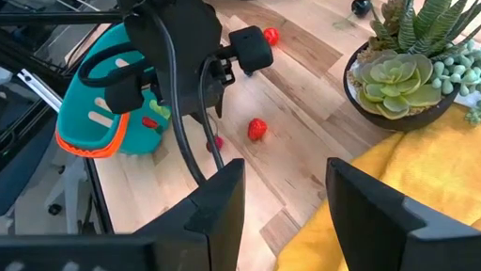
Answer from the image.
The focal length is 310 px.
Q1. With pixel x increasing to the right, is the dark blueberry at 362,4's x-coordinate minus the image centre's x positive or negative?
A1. positive

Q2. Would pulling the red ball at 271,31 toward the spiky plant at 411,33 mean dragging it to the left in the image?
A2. no

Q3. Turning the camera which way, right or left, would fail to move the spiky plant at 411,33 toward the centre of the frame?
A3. left

